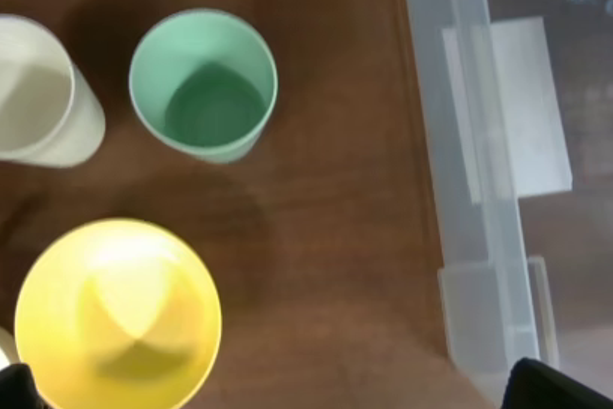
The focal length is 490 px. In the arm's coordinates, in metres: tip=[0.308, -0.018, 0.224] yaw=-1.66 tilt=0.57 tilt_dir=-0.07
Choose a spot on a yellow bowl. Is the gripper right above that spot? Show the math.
Yellow bowl: at (117, 307)
Going straight down, the gripper lands at: (278, 305)
Gap right in the image ≈ -0.107 m
Gap up in the image ≈ -0.003 m
Image right, in the arm's axes = (cos(yaw), sin(yaw)) = (cos(-1.66), sin(-1.66)) = (-0.089, -0.996)
Image up, in the arm's axes = (-sin(yaw), cos(yaw)) = (0.996, -0.089)
Move = gap right * image right + gap up * image up = -0.107 * (-0.089, -0.996) + (-0.003) * (0.996, -0.089) = (0.007, 0.107) m
Target = tip + move = (0.308, -0.018) + (0.007, 0.107) = (0.315, 0.089) m
Distance to move = sqrt(0.007^2 + 0.107^2) = 0.107 m
Lined up (within 0.02 m)? 0.107 >= 0.02, so no
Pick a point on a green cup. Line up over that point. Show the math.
Green cup: at (202, 66)
Going straight down, the gripper lands at: (278, 305)
Gap right in the image ≈ -0.052 m
Gap up in the image ≈ 0.154 m
Image right, in the arm's axes = (cos(yaw), sin(yaw)) = (cos(-1.66), sin(-1.66)) = (-0.089, -0.996)
Image up, in the arm's axes = (-sin(yaw), cos(yaw)) = (0.996, -0.089)
Move = gap right * image right + gap up * image up = -0.052 * (-0.089, -0.996) + 0.154 * (0.996, -0.089) = (0.158, 0.038) m
Target = tip + move = (0.308, -0.018) + (0.158, 0.038) = (0.466, 0.020) m
Distance to move = sqrt(0.158^2 + 0.038^2) = 0.163 m
Lined up already (within 0.02 m)? 0.163 >= 0.02, so no
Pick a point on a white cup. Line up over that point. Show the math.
White cup: at (17, 110)
Going straight down, the gripper lands at: (278, 305)
Gap right in the image ≈ -0.174 m
Gap up in the image ≈ 0.125 m
Image right, in the arm's axes = (cos(yaw), sin(yaw)) = (cos(-1.66), sin(-1.66)) = (-0.089, -0.996)
Image up, in the arm's axes = (-sin(yaw), cos(yaw)) = (0.996, -0.089)
Move = gap right * image right + gap up * image up = -0.174 * (-0.089, -0.996) + 0.125 * (0.996, -0.089) = (0.140, 0.162) m
Target = tip + move = (0.308, -0.018) + (0.140, 0.162) = (0.448, 0.144) m
Distance to move = sqrt(0.140^2 + 0.162^2) = 0.214 m
Lined up already (within 0.02 m)? 0.214 >= 0.02, so no
